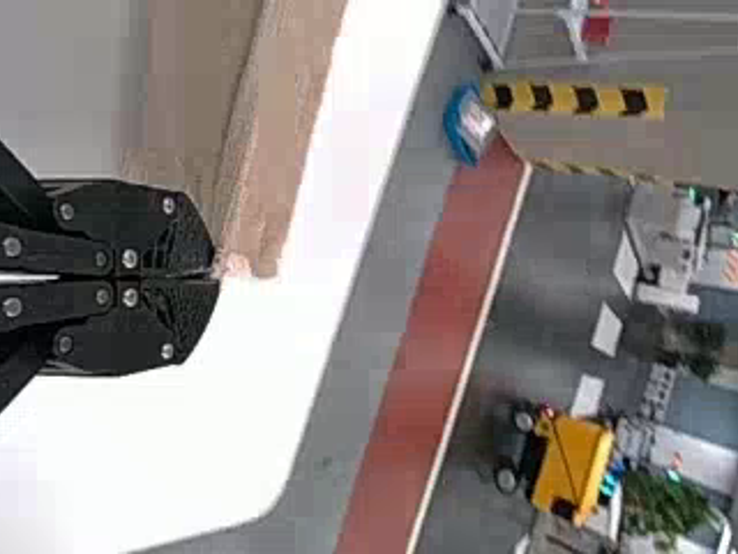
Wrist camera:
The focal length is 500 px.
camera depth of the surface at [550, 372]: 4.8 meters.
range the surface at [706, 409] to the surface at [637, 160]: 12.4 meters.
the surface at [294, 398] z distance from camera: 0.5 meters.
the surface at [706, 409] camera distance: 11.9 meters.
the surface at [672, 458] observed depth: 12.0 meters.
depth of the surface at [443, 135]: 2.2 meters.
the surface at [464, 35] depth estimate: 2.1 meters.
the surface at [637, 160] camera distance: 2.4 meters.
